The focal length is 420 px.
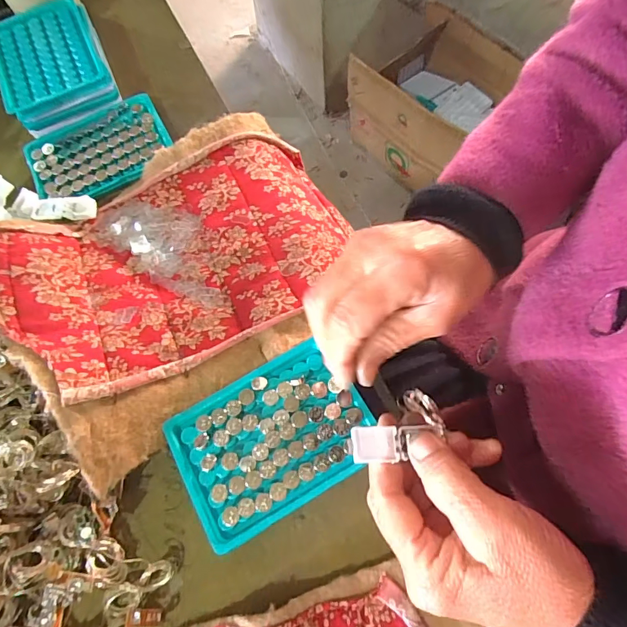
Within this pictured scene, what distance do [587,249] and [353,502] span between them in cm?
22.3

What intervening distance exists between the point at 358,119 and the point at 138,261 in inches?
39.67

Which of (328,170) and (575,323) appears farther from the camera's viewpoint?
(328,170)

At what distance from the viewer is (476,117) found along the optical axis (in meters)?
1.11

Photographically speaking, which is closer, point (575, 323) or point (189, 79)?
point (575, 323)

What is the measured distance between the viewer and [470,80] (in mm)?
1161

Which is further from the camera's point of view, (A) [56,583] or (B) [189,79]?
(B) [189,79]

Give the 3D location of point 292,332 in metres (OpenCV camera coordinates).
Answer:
(-0.016, 0.014, 0.320)

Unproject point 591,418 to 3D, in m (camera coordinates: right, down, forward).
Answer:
(0.154, 0.058, 0.233)

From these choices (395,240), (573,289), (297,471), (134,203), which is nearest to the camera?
(395,240)

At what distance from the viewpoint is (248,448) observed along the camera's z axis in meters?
0.29

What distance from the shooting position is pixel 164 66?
0.45m

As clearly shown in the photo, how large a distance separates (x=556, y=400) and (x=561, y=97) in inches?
7.40

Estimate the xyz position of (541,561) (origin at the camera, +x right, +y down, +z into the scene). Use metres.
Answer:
(0.101, 0.110, 0.186)

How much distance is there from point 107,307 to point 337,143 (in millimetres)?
1119

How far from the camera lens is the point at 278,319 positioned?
32.0cm

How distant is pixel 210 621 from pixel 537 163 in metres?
0.35

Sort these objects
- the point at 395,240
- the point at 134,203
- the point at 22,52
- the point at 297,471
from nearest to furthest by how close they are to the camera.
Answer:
the point at 395,240, the point at 297,471, the point at 134,203, the point at 22,52

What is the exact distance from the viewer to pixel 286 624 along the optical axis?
24.8 cm

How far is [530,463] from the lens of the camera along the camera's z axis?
327mm

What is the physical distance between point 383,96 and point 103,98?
0.76 m

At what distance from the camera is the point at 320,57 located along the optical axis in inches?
48.07

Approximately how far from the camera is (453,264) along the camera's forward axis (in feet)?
0.75
